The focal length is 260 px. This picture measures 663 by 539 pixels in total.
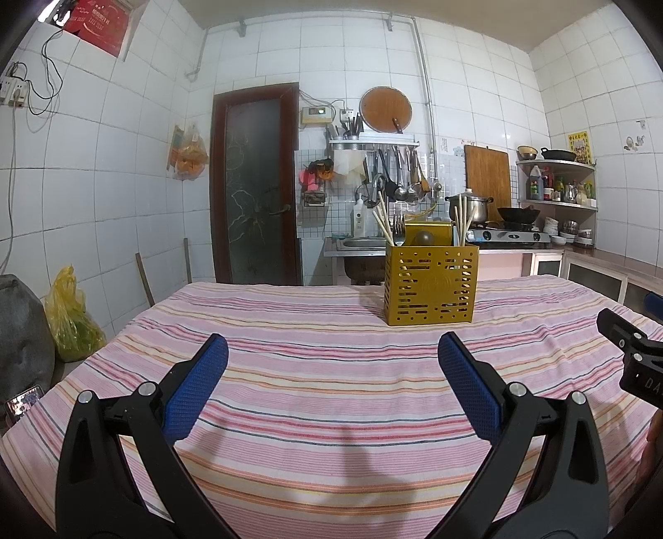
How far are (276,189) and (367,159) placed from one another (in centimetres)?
62.6

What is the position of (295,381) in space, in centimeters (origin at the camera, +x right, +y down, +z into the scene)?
(-4.0, 12.9, 25.9)

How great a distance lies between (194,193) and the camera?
1.62m

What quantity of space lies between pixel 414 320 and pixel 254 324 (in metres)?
0.26

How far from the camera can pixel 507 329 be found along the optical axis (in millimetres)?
329

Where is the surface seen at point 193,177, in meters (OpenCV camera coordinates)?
(-1.006, -0.633, 1.598)

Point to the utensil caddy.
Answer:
(431, 284)

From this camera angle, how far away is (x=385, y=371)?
0.27 m

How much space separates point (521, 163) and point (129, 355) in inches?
94.68

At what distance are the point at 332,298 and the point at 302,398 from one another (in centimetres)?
29.2

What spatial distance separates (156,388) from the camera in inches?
2.48

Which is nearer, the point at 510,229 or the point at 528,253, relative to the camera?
the point at 528,253

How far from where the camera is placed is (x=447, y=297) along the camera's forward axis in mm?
381

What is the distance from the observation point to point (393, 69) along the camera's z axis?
144.2 cm

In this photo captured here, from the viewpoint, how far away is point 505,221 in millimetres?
1400

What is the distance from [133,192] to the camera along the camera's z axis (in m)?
1.07

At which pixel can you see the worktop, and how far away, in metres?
[314, 373], 0.276 metres

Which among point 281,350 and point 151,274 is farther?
point 151,274

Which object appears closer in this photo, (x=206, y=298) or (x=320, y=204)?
(x=206, y=298)
